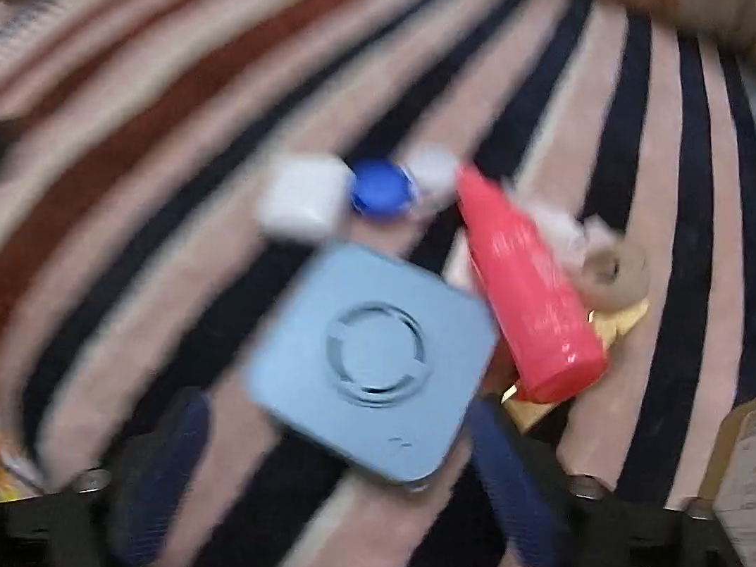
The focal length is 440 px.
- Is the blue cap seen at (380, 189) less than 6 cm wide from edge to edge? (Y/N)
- Y
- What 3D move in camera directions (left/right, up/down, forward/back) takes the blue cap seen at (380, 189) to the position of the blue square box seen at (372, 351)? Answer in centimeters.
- left 1 cm, down 7 cm and back 5 cm
